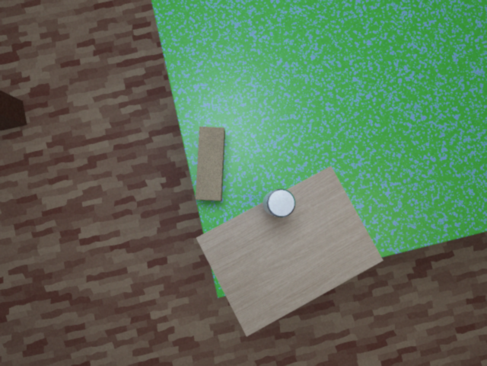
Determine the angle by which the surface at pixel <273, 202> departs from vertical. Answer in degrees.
~90 deg

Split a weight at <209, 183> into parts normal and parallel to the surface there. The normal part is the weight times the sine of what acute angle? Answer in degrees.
~90 deg

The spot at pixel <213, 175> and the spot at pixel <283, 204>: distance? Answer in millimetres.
~193 millimetres

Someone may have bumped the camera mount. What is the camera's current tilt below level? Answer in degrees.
~86 deg

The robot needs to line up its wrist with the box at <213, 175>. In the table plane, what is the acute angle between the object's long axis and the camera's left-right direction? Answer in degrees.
~88 deg

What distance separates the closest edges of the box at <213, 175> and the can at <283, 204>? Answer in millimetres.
~109 millimetres

